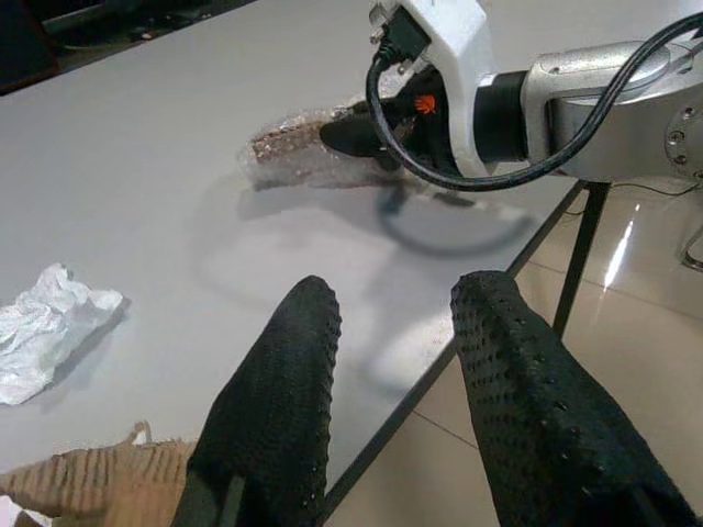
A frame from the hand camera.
From where this photo was taken, how far away is the point at column 402, row 300 (millimetres)? Answer in JSON.
Answer:
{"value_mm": 220}
Depth reading at the point at column 153, row 342 (millimetres)? Answer in JSON.
Answer:
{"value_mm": 221}
Compute the depth of the point at column 145, row 235 in camera coordinates. Give it in millimetres. Answer in JSON.
Answer:
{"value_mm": 292}
Give the depth of the point at column 242, row 236 relative to the camera. Give it in millimetres. Answer in JSON.
Answer:
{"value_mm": 276}
How far off is the point at column 511, row 92 from whoever took this picture (millimetres)? Answer in JSON.
Answer:
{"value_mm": 217}
How far away from the viewer does the point at column 536, row 80 sit (millimetres)? Answer in JSON.
Answer:
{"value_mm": 206}
